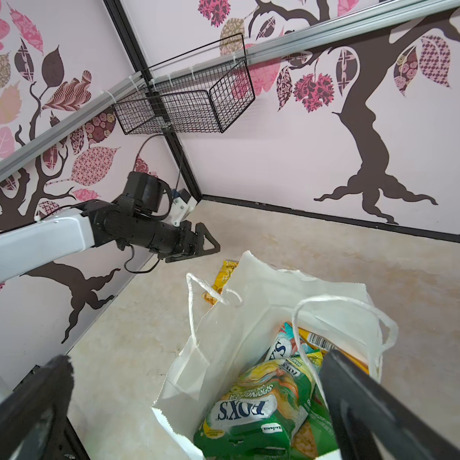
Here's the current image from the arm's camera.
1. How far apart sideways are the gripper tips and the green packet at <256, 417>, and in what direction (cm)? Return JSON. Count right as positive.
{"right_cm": 7.0}
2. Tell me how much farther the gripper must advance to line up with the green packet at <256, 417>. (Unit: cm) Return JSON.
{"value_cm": 10.0}
